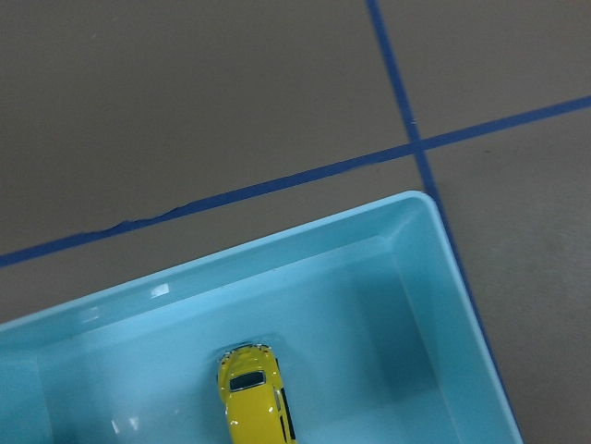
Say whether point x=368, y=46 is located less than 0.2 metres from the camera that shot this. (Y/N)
N

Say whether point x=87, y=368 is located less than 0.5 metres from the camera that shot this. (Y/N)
Y

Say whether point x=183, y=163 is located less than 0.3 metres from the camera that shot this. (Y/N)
N

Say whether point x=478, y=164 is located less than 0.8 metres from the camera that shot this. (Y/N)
Y

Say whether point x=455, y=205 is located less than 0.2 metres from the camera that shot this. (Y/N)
N

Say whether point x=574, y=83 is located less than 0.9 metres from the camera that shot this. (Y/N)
Y

